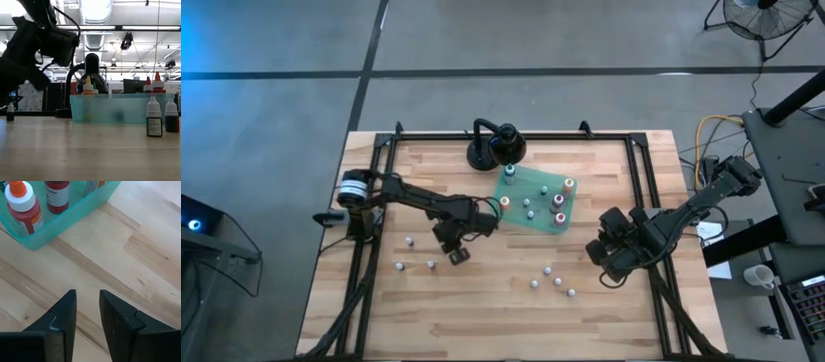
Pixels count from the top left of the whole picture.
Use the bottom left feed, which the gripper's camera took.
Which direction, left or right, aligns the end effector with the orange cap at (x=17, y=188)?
left

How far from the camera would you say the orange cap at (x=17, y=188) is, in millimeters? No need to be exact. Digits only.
148

